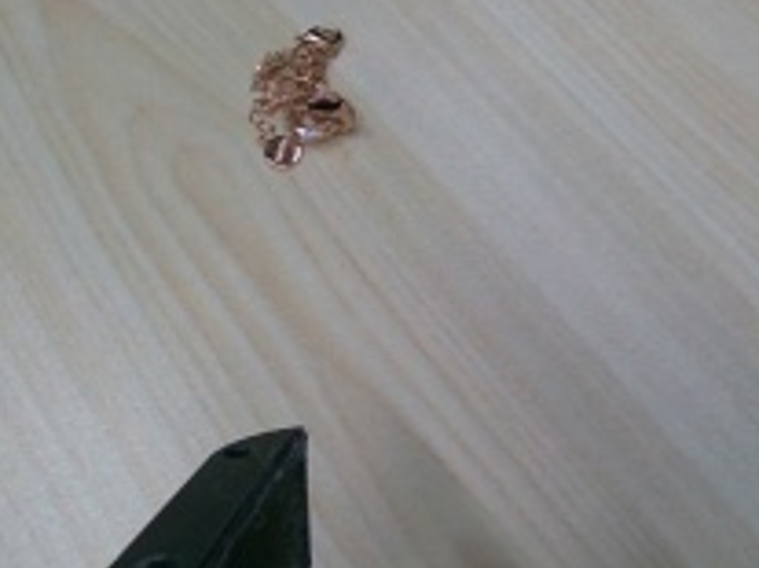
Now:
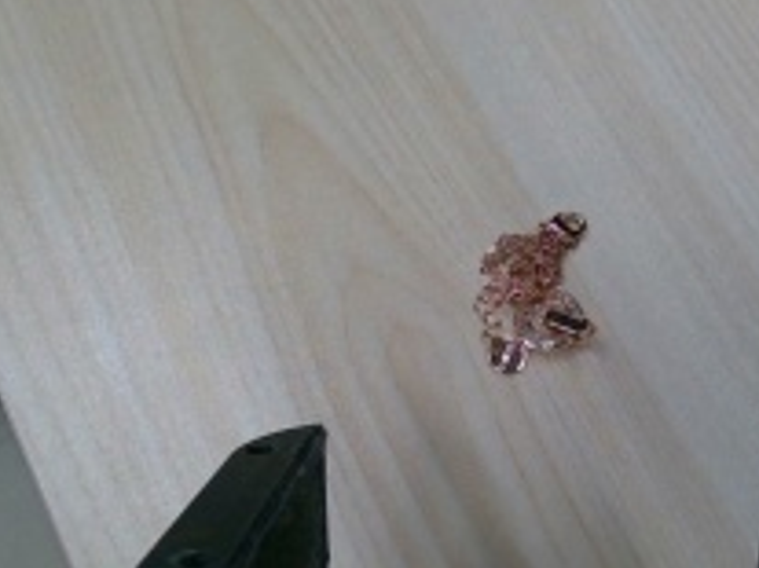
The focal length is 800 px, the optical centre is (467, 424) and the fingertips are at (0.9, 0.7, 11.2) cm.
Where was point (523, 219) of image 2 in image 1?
[284, 37]
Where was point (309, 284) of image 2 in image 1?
[98, 126]
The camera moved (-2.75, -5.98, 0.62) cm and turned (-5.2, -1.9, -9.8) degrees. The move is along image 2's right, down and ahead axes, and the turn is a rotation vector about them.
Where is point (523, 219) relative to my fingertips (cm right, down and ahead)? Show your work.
Same point in image 1: (284, 37)
Lens distortion: small
Without the rotation = (284, 37) rotated by (5.2, 1.9, 9.8) degrees = (381, -79)
Shift in y = -79 − 219 = -298 px
Pixels from centre = -79 − 424 = -503 px
Depth = (focal length × move down − pixels from centre × move ahead) ÷ shift = (800 × (-5.98) − (-503) × 0.62) ÷ (-298) = (-4784 − (-311.86)) ÷ (-298) = -4472.14 ÷ (-298) = 15.0 cm
Right of the camera = (x − centre x) × depth ÷ focal length = (523 − 467) × 15.0 ÷ 800 = 1.1 cm
Down from the camera = (y − centre y) × depth ÷ focal length = (219 − 424) × 15.0 ÷ 800 = -3.8 cm
Offset = (right, down, depth) − fingertips = (1.1, -3.8, 15.0) − (0.9, 0.7, 11.2) = (0.2, -4.5, 3.8) cm
Between the fingers? no
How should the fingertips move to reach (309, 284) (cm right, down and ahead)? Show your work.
Same point in image 1: (98, 126)
Lens distortion: small
Without the rotation = (98, 126) rotated by (5.2, 1.9, 9.8) degrees = (178, -14)
Shift in y = -14 − 284 = -298 px
Pixels from centre = -14 − 424 = -438 px
Depth = (focal length × move down − pixels from centre × move ahead) ÷ shift = (800 × (-5.98) − (-438) × 0.62) ÷ (-298) = (-4784 − (-271.56)) ÷ (-298) = -4512.44 ÷ (-298) = 15.1 cm
Right of the camera = (x − centre x) × depth ÷ focal length = (309 − 467) × 15.1 ÷ 800 = -3.0 cm
Down from the camera = (y − centre y) × depth ÷ focal length = (284 − 424) × 15.1 ÷ 800 = -2.6 cm
Offset = (right, down, depth) − fingertips = (-3.0, -2.6, 15.1) − (0.9, 0.7, 11.2) = (-3.9, -3.3, 3.9) cm
Between the fingers? no
